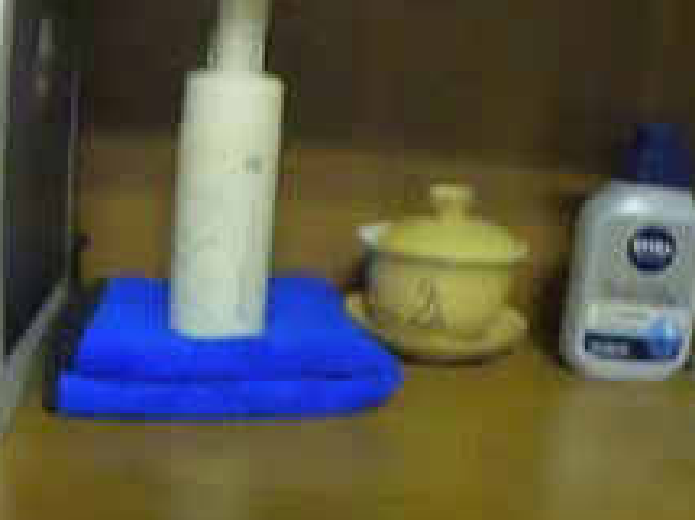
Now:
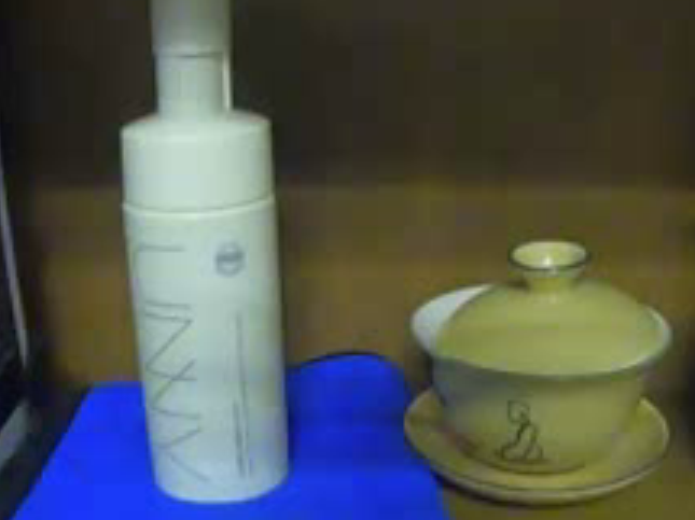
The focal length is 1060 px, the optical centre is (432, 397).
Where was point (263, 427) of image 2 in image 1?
[256, 286]
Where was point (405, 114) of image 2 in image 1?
[351, 102]
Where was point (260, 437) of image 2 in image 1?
[254, 292]
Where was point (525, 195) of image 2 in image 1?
[428, 165]
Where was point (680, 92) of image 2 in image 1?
[542, 100]
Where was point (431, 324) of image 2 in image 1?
[369, 234]
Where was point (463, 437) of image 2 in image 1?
[386, 311]
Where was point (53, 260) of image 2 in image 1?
[84, 185]
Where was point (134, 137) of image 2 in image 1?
[195, 81]
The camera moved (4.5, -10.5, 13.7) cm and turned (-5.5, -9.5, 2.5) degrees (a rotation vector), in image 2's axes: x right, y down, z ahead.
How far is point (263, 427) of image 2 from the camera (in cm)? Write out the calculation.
Match in image 1: (256, 286)
Lens distortion: too large to triangulate
Depth by eye ≈ 30.1 cm
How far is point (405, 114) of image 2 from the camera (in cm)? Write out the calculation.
Match in image 1: (351, 102)
Lens distortion: too large to triangulate
Depth by eye ≈ 35.0 cm
